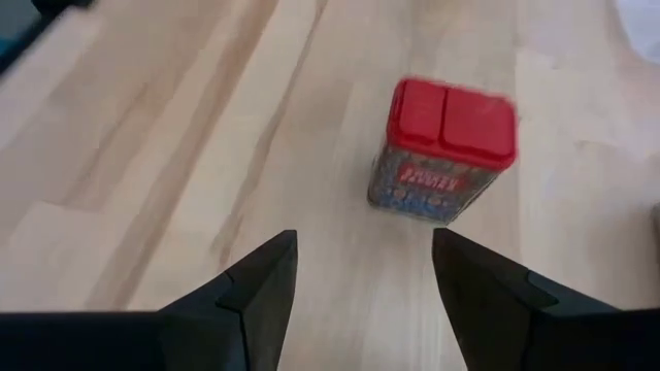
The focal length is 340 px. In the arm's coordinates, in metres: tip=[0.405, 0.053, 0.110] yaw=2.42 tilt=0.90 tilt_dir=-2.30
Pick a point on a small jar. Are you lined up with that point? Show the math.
Small jar: at (448, 153)
Where the gripper would land, going straight down: (345, 308)
Gap right in the image ≈ 0.047 m
Gap up in the image ≈ 0.059 m
Image right, in the arm's axes = (cos(yaw), sin(yaw)) = (cos(2.42), sin(2.42)) = (-0.751, 0.661)
Image up, in the arm's axes = (-sin(yaw), cos(yaw)) = (-0.661, -0.751)
Move = gap right · image right + gap up · image up = 0.047 · (-0.751, 0.661) + 0.059 · (-0.661, -0.751) = (-0.074, -0.013) m
New position = tip + move = (0.405, 0.053) + (-0.074, -0.013) = (0.331, 0.040) m
Length of the move = √((-0.074)² + (-0.013)²) = 0.075 m
Lined up (within 0.02 m)? 0.075 ≥ 0.02, so no
